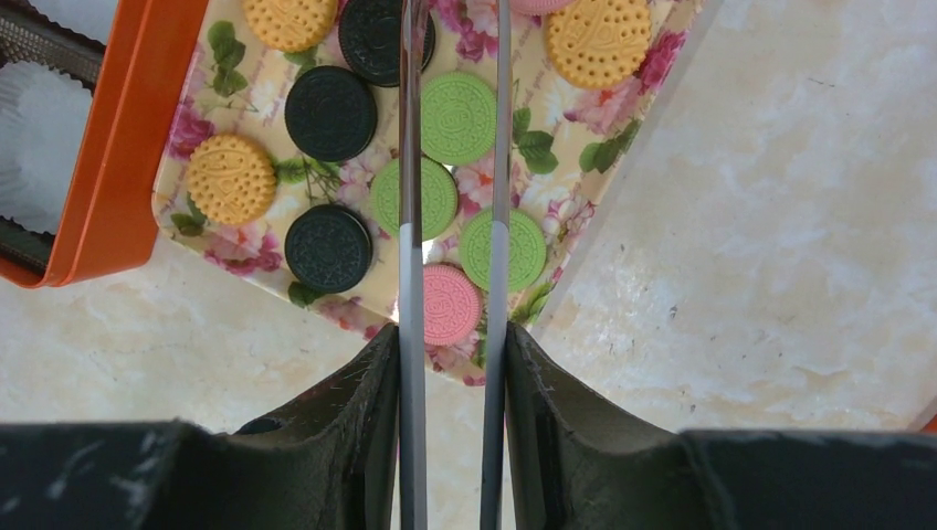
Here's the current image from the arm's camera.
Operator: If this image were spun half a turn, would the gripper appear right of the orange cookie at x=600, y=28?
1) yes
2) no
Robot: 1
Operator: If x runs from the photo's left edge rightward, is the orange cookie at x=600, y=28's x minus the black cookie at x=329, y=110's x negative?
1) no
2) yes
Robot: 1
